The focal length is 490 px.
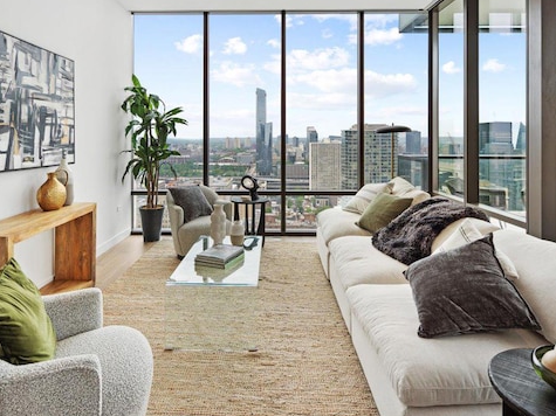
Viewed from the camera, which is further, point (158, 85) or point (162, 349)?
point (158, 85)

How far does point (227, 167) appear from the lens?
21.9 ft

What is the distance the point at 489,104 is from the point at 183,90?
388 centimetres

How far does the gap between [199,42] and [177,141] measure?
1355 mm

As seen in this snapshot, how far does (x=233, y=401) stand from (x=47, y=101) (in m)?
3.03

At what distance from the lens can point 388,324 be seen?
82.8 inches

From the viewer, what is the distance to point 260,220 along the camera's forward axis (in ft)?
19.7

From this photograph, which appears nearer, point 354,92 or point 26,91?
point 26,91

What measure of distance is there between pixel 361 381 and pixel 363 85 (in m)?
4.71

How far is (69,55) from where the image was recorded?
15.3ft

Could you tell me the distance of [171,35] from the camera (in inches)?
260

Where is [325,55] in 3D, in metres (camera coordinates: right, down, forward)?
(0.65, -2.04, 6.53)

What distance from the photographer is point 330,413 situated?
224 centimetres

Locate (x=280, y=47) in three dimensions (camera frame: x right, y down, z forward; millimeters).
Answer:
(34, -2143, 6523)

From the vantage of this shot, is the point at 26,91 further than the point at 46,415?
Yes

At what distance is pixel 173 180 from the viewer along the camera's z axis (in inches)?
263

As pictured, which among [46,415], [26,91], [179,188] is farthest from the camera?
[179,188]

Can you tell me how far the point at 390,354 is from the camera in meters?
1.85

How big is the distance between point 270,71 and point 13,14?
3467mm

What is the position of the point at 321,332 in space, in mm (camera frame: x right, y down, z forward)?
(289, 829, 3238)

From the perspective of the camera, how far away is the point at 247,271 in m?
3.02

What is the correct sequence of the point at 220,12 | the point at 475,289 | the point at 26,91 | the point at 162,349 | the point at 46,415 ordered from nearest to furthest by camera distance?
the point at 46,415, the point at 475,289, the point at 162,349, the point at 26,91, the point at 220,12

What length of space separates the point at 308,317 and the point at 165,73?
172 inches
